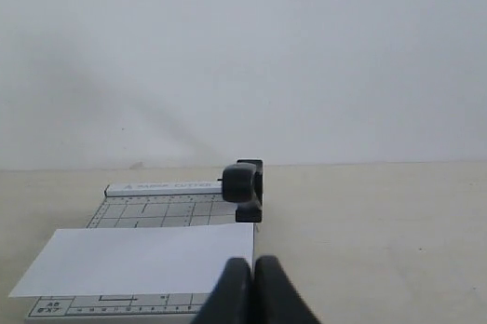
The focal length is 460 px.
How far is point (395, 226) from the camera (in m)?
0.532
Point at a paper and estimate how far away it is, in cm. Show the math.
Position in the image: (178, 260)
Endpoints: (32, 264), (251, 257)
Size in pixels = √((251 − 32)² + (264 − 257)²) = 219 px
True size ≈ 20.9 cm
Distance = focal length × true size / size in pixels = 460 × 20.9 / 219 = 43.9 cm
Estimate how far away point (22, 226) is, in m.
0.578
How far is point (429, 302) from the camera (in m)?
0.420
